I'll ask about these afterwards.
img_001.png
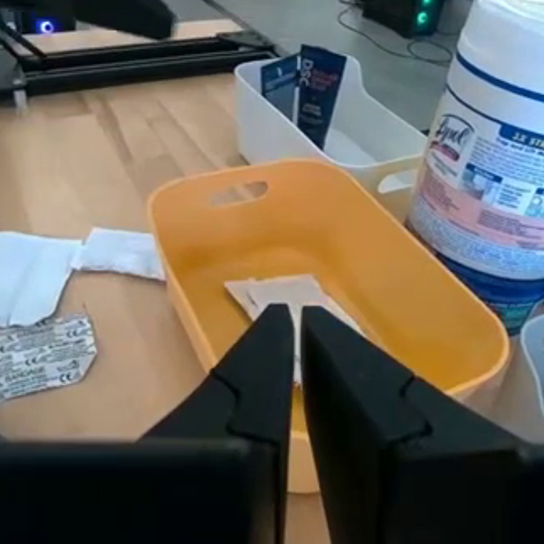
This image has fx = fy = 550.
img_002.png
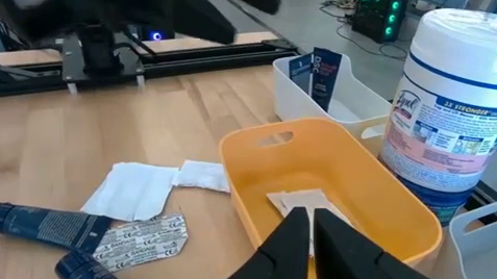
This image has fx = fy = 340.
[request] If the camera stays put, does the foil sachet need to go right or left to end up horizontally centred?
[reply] Right.
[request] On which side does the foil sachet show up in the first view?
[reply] Left.
